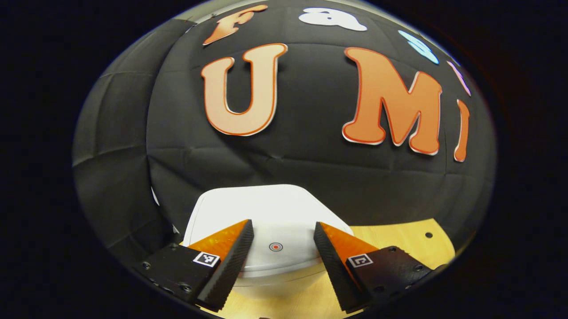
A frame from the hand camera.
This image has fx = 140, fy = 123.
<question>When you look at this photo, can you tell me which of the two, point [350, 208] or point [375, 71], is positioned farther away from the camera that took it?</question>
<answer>Point [350, 208].</answer>
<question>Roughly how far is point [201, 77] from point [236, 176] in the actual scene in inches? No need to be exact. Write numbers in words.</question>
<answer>Twenty inches.</answer>
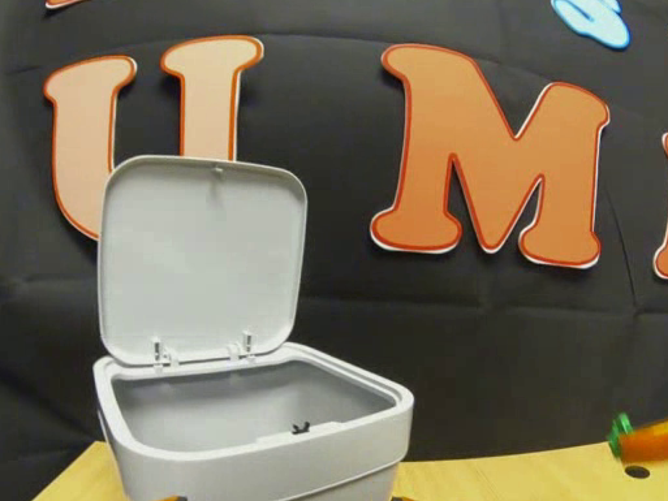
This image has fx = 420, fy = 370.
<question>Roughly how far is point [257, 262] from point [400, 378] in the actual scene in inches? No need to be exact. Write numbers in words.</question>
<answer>Thirteen inches.</answer>
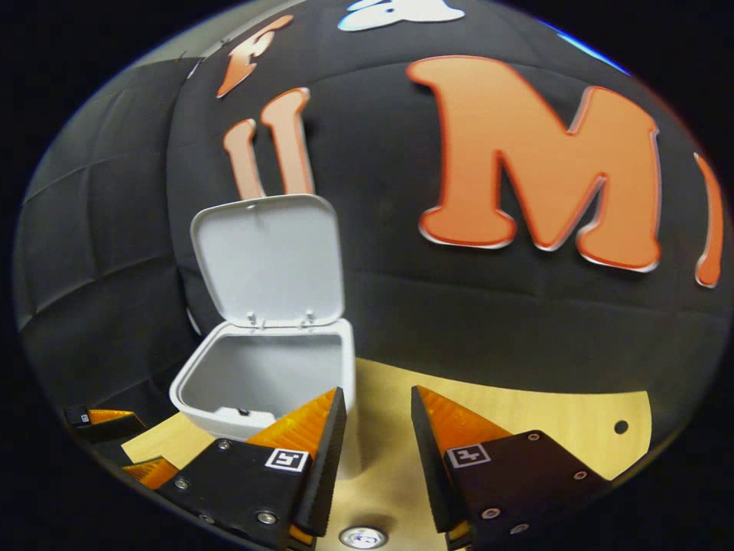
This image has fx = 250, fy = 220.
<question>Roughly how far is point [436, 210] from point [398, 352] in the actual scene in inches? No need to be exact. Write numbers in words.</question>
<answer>Thirteen inches.</answer>
